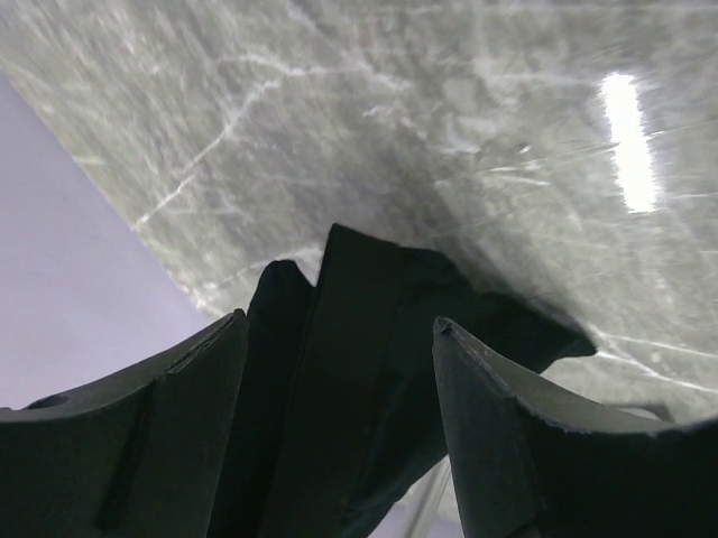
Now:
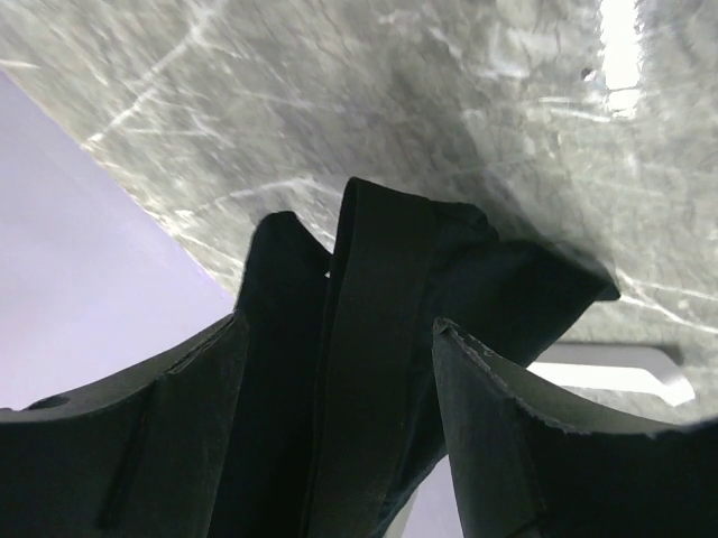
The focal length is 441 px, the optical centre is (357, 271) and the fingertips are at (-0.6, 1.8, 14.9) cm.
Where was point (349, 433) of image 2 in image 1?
[316, 433]
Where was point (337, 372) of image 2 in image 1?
[309, 378]
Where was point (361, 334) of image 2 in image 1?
[333, 349]
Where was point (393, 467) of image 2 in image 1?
[357, 470]
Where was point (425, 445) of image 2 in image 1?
[391, 461]
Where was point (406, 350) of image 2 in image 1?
[373, 367]
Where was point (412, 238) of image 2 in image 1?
[382, 273]
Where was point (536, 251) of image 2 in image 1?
[509, 303]
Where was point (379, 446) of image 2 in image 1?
[344, 450]
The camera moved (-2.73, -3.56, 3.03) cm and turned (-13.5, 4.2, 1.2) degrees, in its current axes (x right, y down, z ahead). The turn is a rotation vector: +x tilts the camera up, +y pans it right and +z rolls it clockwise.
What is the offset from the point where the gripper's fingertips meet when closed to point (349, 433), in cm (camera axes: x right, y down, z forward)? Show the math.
Same point in image 1: (316, 433)
Lens distortion: small
Without the rotation = (316, 433) rotated by (13.5, -4.2, -1.2) degrees = (288, 325)
Parallax in y = 325 - 433 = -108 px
Pixels from centre = 325 - 271 = 54 px
Depth = (focal length × move down - pixels from centre × move ahead) / parallax = (441 × (-3.56) - 54 × 3.03) / (-108) = (-1569.96 - 163.62) / (-108) = -1733.58 / (-108) = 16.1 cm
Right of the camera = (x - centre x) × depth / focal length = (349 - 357) × 16.1 / 441 = -0.3 cm
Down from the camera = (y - centre y) × depth / focal length = (433 - 271) × 16.1 / 441 = 5.9 cm
Offset = (right, down, depth) - fingertips = (-0.3, 5.9, 16.1) - (-0.6, 1.8, 14.9) = (0.3, 4.1, 1.2) cm
Is that point where the fingertips would close? no
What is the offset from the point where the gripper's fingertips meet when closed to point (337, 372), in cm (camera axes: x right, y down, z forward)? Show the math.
Same point in image 1: (309, 378)
Lens distortion: small
Without the rotation = (309, 378) rotated by (13.5, -4.2, -1.2) degrees = (279, 274)
Parallax in y = 274 - 372 = -98 px
Pixels from centre = 274 - 271 = 3 px
Depth = (focal length × move down - pixels from centre × move ahead) / parallax = (441 × (-3.56) - 3 × 3.03) / (-98) = (-1569.96 - 9.09) / (-98) = -1579.05 / (-98) = 16.1 cm
Right of the camera = (x - centre x) × depth / focal length = (337 - 357) × 16.1 / 441 = -0.7 cm
Down from the camera = (y - centre y) × depth / focal length = (372 - 271) × 16.1 / 441 = 3.7 cm
Offset = (right, down, depth) - fingertips = (-0.7, 3.7, 16.1) - (-0.6, 1.8, 14.9) = (-0.1, 1.9, 1.2) cm
Is that point where the fingertips would close? no
